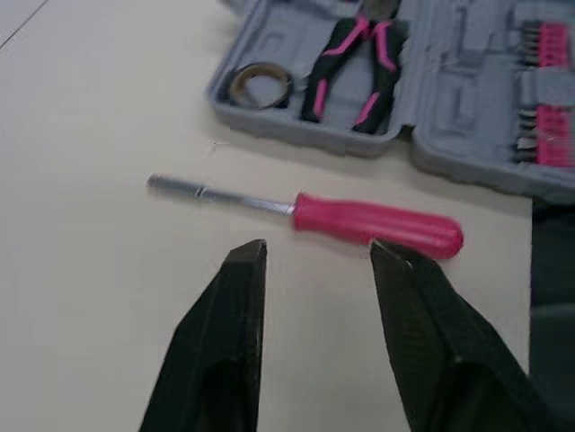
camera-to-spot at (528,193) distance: 194 mm
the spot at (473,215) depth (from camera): 193 mm
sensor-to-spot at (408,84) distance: 217 mm
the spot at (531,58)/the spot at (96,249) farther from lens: The spot at (531,58)
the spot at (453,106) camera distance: 216 mm
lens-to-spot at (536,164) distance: 189 mm
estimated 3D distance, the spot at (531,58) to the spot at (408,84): 83 mm
